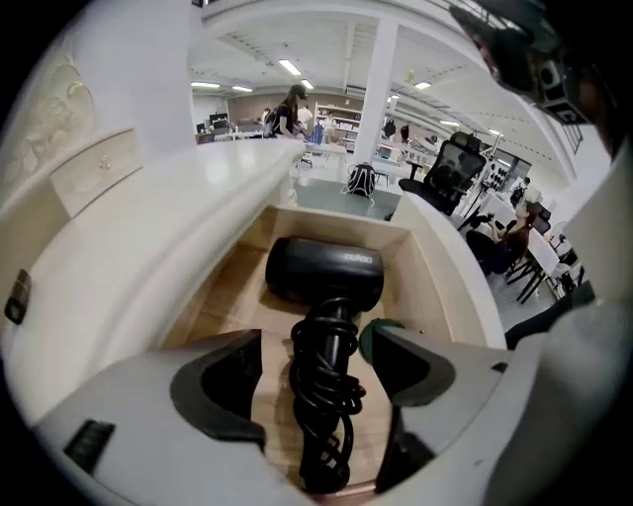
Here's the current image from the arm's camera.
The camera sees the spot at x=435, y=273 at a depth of thirteen centimetres.
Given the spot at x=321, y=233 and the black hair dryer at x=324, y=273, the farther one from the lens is the spot at x=321, y=233.
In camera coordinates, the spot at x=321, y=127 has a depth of one hundred eighty-seven centimetres.
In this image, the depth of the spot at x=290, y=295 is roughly sixteen centimetres.
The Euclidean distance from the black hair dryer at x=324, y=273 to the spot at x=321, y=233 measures seven centimetres.
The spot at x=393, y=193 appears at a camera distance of two hundred twenty-five centimetres.
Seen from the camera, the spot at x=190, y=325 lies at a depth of fourteen centimetres.
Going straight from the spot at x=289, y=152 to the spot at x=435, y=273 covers twenty-four centimetres.
